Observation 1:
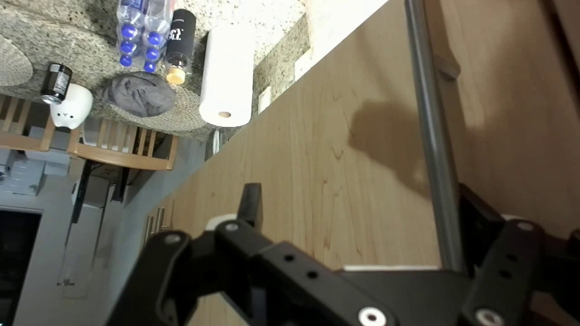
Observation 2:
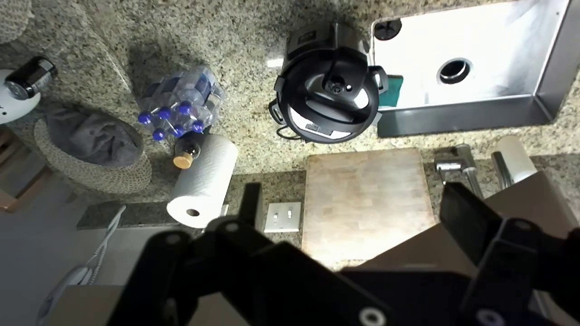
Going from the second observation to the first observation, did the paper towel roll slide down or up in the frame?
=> Up
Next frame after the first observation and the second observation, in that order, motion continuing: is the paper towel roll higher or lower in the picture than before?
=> Lower
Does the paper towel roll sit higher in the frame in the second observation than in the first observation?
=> No
